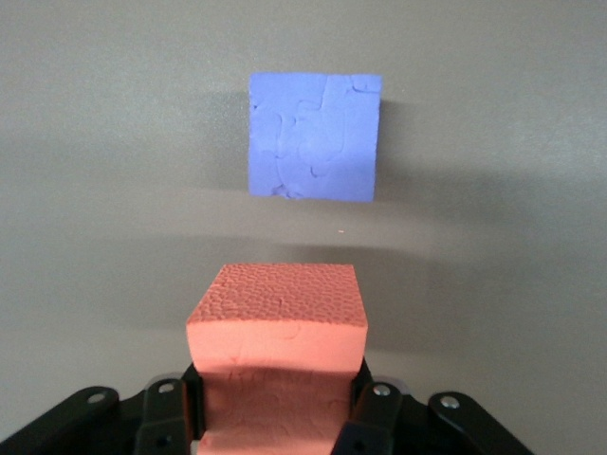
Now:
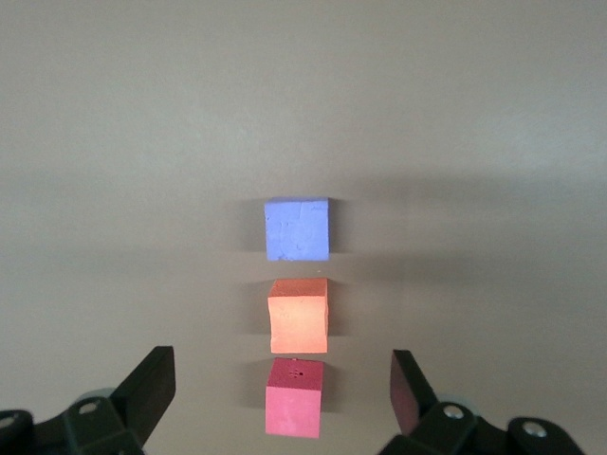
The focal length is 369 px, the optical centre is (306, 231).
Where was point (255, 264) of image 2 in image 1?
[229, 213]
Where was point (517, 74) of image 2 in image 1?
out of view
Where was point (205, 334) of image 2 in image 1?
[139, 326]
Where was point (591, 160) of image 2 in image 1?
out of view
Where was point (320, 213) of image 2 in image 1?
[363, 101]
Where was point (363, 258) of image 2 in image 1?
[420, 212]
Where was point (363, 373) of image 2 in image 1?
hidden
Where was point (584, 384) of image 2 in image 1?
out of view
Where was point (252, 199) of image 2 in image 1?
[230, 91]
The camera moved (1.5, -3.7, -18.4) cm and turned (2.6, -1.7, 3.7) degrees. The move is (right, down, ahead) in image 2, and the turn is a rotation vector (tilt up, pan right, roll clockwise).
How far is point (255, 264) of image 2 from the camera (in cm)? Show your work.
Same point in image 1: (229, 213)
Lens distortion: small
Corrected for the turn = (229, 213) rotated by (-2.6, 1.7, -3.7) degrees = (240, 234)
Shift in y = 234 − 264 = -30 px
Pixels from centre = 234 − 231 = 3 px
Depth = (focal length × move down − pixels from centre × move ahead) / shift = (369 × (-3.7) − 3 × (-18.4)) / (-30) = (-1365.3 − (-55.2)) / (-30) = -1310.1 / (-30) = 43.7 cm
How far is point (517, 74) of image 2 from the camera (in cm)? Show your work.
Same point in image 1: out of view, so can't triangulate
Estimated depth ≈ 37.5 cm
